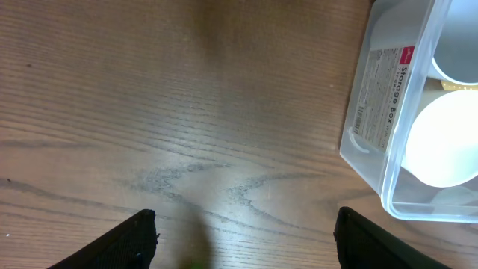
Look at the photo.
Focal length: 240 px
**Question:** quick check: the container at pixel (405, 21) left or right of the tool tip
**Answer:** Pretty sure it's right.

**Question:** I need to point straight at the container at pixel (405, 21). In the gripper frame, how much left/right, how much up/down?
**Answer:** Move 123 mm right and 70 mm up.

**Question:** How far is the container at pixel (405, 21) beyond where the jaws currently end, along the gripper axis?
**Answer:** Approx. 127 mm.

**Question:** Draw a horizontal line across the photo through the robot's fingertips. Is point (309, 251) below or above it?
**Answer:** In the photo, point (309, 251) is below the robot's fingertips.

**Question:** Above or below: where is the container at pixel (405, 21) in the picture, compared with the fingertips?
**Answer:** The container at pixel (405, 21) appears above the fingertips in the picture.

